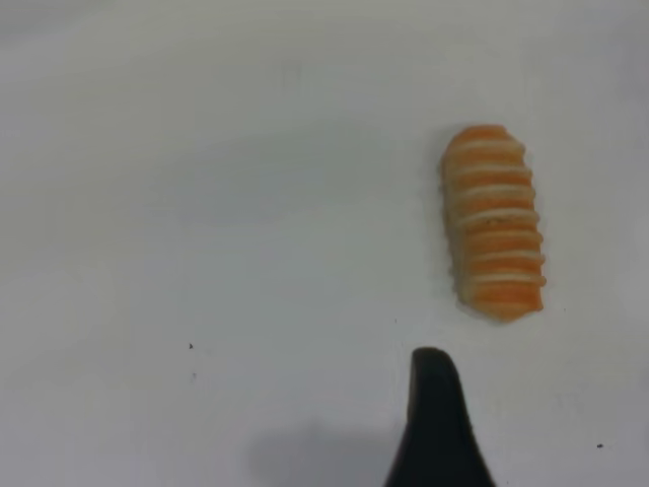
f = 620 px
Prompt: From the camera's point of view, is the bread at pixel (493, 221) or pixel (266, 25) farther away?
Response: pixel (266, 25)

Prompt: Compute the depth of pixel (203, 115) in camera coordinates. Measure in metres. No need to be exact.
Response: 0.52 metres

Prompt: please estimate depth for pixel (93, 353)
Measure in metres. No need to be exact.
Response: 0.47 metres

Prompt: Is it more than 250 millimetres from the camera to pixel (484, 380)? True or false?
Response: true

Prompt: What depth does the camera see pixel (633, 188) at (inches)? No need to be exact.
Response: 19 inches

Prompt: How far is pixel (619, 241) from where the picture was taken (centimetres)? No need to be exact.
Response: 48 centimetres

